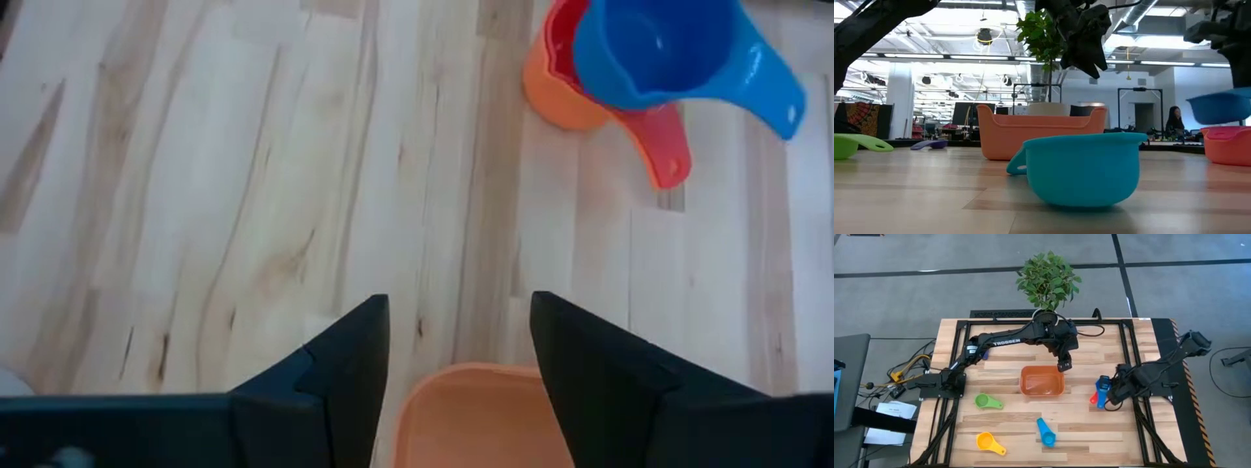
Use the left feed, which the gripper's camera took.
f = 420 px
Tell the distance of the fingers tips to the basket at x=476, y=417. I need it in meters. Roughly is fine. 0.19 meters
